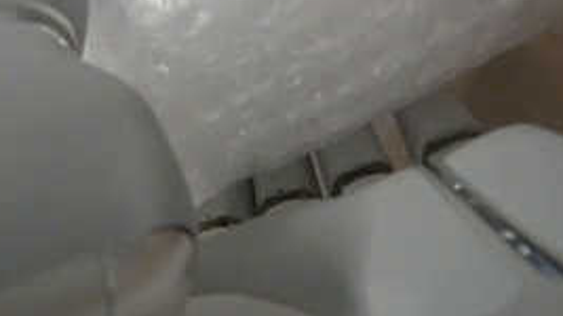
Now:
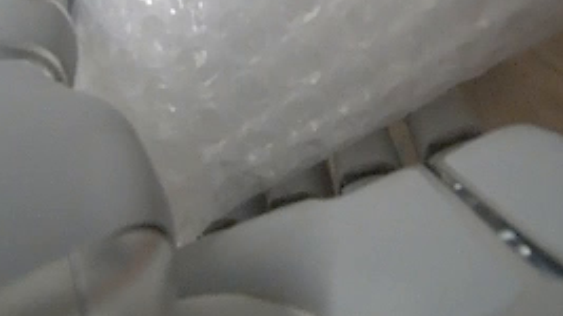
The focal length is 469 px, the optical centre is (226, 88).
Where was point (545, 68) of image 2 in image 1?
[557, 41]
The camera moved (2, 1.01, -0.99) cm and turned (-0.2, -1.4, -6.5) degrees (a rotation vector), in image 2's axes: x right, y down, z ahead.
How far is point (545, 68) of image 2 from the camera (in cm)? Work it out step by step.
Same point in image 1: (557, 41)
Lens distortion: small
Without the rotation = (557, 41) rotated by (0.2, 1.4, 6.5) degrees = (578, 78)
Shift in x = 578 - 545 = 33 px
Pixels from centre = 578 - 226 = 352 px
Depth = (focal length * move right - pixels from centre * move ahead) / shift = (469 * 2 - 352 * (-0.99)) / 33 = (938 - (-348.48)) / 33 = 1286.48 / 33 = 39.0 cm
